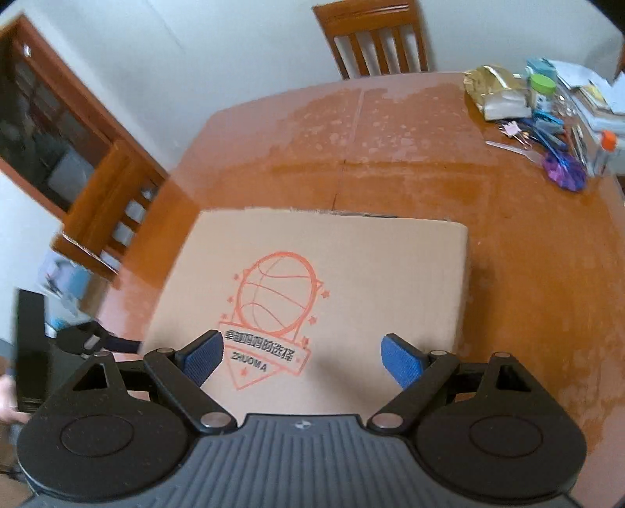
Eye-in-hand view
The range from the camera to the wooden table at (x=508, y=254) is 27.6 cm.
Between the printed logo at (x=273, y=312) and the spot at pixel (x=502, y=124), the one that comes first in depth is the printed logo at (x=273, y=312).
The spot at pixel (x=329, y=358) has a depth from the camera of 19.6 cm.
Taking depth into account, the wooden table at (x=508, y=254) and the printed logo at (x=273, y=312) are 26.7 cm apart.
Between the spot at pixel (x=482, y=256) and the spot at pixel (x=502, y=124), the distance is 26.6 cm.
